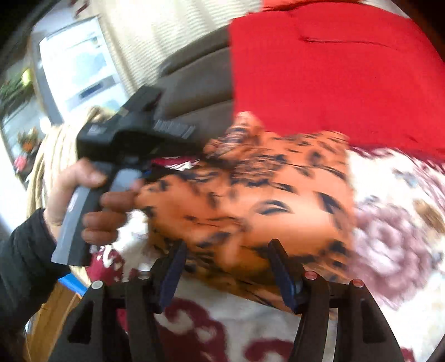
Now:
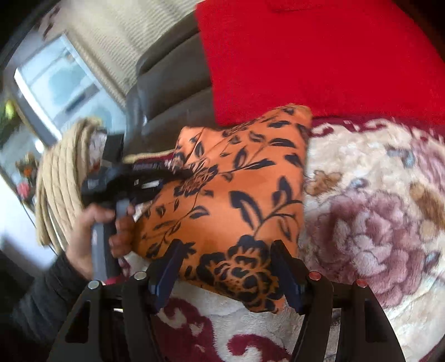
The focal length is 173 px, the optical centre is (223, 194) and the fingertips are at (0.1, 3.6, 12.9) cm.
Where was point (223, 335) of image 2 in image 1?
[238, 341]
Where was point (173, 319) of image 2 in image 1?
[175, 322]
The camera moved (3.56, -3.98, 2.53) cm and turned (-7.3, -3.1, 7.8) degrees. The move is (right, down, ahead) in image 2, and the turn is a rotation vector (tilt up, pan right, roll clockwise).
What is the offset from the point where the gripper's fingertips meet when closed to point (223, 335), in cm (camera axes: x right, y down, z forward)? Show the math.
Same point in image 1: (238, 341)
Lens distortion: too large to triangulate
Depth by eye ~ 13.9 cm
Right of the camera ~ 0.0 cm
Down from the camera ~ 15.1 cm
Offset = (right, down, depth) - fingertips = (0.0, 15.1, 13.9) - (0.1, 3.6, 12.9) = (-0.1, 11.5, 1.0) cm
Between the fingers? no
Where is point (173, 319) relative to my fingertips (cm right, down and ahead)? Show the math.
Same point in image 1: (175, 322)
Lens distortion: too large to triangulate
Depth by eye ~ 16.6 cm
Right of the camera ~ -6.2 cm
Down from the camera ~ 15.6 cm
Offset = (right, down, depth) - fingertips = (-6.2, 15.6, 16.6) - (0.1, 3.6, 12.9) = (-6.3, 12.0, 3.7) cm
Between the fingers? no
